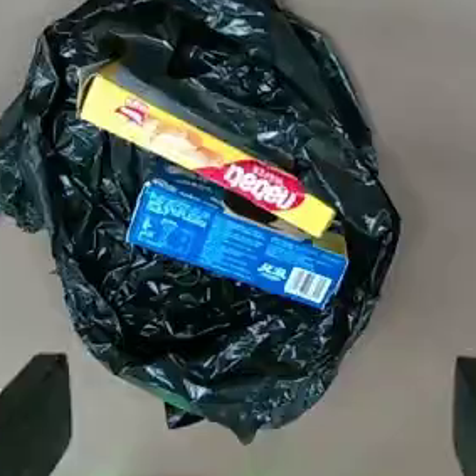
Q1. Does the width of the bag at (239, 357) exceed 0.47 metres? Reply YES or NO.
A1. NO

